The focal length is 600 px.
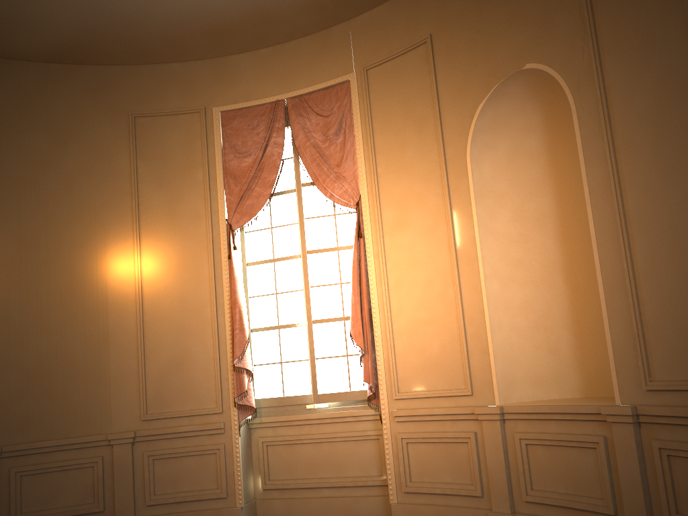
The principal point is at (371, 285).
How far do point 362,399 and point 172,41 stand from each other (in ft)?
11.7

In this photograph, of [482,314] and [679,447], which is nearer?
[679,447]

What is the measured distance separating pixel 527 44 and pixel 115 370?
13.8 ft

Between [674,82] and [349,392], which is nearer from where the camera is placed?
[674,82]

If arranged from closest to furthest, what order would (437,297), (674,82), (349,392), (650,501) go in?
1. (674,82)
2. (650,501)
3. (437,297)
4. (349,392)

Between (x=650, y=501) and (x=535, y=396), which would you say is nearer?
(x=650, y=501)

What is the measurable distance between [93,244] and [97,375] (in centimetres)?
116

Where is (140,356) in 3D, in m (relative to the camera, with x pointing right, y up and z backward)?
(-2.02, -0.62, -5.21)

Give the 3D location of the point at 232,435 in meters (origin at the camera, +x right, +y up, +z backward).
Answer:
(-1.21, -1.30, -5.15)

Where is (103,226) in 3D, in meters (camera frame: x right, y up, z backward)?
(-2.40, 0.53, -5.35)

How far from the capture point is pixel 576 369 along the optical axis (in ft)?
13.7

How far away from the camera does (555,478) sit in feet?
12.5

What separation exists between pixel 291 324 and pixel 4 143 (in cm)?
295

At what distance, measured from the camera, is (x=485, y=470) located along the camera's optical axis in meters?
4.22

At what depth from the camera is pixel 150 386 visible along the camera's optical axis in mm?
5209

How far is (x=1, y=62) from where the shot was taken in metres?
5.30

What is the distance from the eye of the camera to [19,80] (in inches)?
210

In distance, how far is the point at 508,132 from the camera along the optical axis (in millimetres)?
4471

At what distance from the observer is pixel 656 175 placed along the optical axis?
313cm

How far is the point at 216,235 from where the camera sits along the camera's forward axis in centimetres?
540

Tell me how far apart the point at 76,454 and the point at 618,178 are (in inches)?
184

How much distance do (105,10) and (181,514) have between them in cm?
419

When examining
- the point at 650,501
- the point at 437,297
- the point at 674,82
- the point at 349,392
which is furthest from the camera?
the point at 349,392
